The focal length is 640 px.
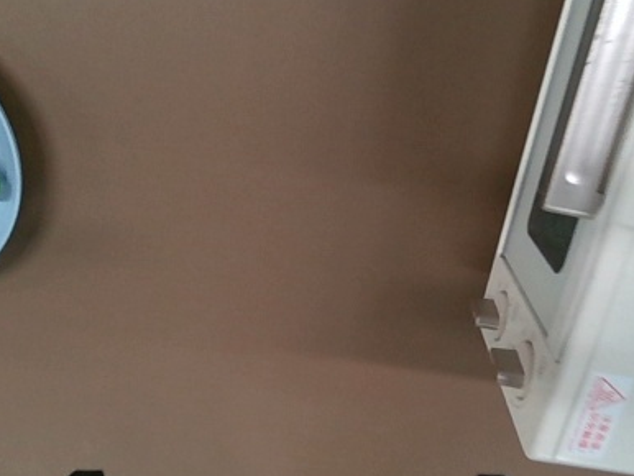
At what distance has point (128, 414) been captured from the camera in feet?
1.966

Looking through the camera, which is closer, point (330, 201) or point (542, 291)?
point (542, 291)

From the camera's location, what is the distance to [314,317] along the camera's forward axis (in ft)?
1.822

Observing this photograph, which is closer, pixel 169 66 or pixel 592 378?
pixel 592 378

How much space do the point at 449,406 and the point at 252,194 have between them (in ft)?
0.882

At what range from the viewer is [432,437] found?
0.595m

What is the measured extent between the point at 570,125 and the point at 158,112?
0.317 meters

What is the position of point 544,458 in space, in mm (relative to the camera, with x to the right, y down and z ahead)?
(129, 125, 348)

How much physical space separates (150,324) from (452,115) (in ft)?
1.030

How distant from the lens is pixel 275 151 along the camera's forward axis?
505 millimetres

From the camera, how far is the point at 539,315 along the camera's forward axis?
1.216ft

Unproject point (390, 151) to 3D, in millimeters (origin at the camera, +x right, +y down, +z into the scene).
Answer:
(58, -68, 501)

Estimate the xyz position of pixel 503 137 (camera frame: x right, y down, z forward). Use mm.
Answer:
(146, -79, 493)

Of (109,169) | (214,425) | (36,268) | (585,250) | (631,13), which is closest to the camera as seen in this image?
(631,13)

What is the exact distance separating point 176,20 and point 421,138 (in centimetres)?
20.3

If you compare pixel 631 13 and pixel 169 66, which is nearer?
pixel 631 13

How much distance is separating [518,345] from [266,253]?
226 millimetres

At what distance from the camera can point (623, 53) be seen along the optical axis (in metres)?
0.285

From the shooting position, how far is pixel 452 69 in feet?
1.565

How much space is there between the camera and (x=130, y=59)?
1.590 ft

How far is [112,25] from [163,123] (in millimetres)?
79

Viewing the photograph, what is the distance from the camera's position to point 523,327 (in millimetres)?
395

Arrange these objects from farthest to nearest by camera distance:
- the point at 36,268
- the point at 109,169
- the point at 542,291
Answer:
1. the point at 36,268
2. the point at 109,169
3. the point at 542,291
